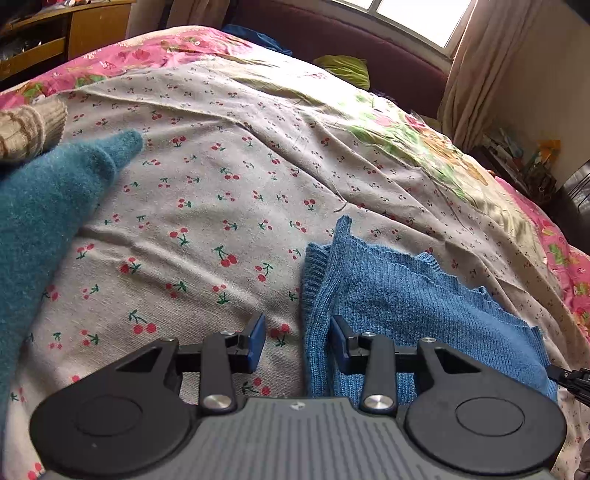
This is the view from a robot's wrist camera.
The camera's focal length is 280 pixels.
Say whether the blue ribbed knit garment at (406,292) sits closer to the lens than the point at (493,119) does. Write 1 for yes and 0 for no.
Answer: 1
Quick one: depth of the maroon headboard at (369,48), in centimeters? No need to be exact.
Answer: 147 centimeters
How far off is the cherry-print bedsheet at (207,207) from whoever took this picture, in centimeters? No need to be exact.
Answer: 21 centimeters
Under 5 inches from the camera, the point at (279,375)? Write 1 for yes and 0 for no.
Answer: 0
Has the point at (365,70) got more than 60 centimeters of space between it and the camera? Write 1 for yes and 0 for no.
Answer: 1
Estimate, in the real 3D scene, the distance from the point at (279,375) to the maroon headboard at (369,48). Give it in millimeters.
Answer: 2072 millimeters
